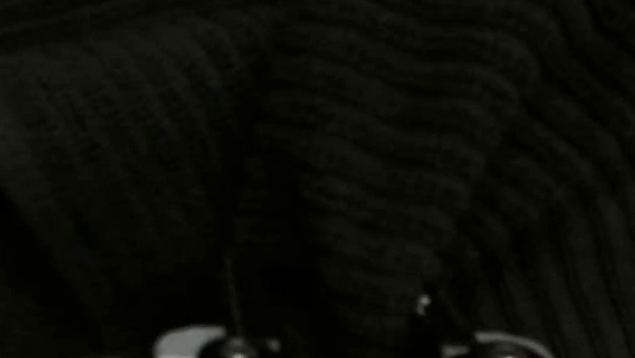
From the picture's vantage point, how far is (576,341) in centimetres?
16.7

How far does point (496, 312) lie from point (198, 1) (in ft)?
0.300

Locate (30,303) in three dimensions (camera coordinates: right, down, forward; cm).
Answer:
(-6.6, 2.9, 19.3)

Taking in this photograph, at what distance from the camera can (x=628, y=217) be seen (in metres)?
0.170

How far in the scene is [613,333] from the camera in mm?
168

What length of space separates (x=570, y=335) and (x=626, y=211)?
2.5cm

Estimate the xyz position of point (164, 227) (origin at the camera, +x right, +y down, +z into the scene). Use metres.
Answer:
(-0.032, 0.010, 0.179)

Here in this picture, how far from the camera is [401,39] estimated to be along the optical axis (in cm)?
15.8

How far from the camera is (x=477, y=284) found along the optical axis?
0.165m

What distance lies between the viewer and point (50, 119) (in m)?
0.175

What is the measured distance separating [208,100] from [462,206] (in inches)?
2.17

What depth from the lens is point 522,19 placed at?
0.508ft

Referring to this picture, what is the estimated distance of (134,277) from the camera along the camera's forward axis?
0.181m

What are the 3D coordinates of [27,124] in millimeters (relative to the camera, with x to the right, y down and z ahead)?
(-60, -12, 174)

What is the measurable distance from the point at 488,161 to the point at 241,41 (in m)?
0.056

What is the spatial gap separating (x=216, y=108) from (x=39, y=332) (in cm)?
6.8

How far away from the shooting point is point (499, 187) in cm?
16.1
